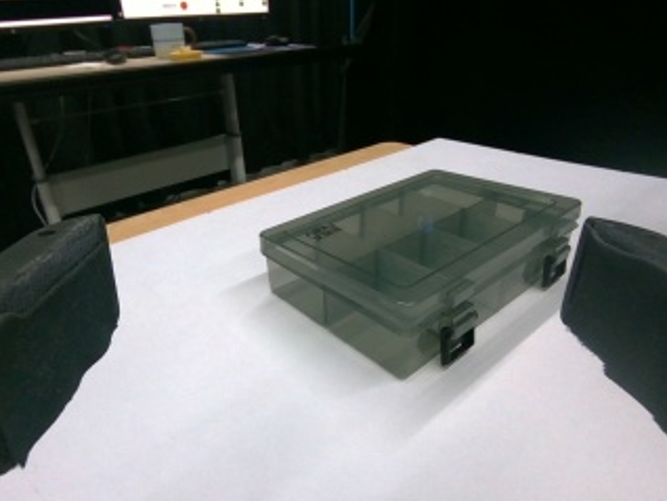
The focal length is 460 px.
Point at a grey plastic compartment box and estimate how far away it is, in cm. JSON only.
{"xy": [401, 265], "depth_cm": 28.5}
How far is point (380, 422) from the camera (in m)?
0.225
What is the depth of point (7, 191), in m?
1.791
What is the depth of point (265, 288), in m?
0.342
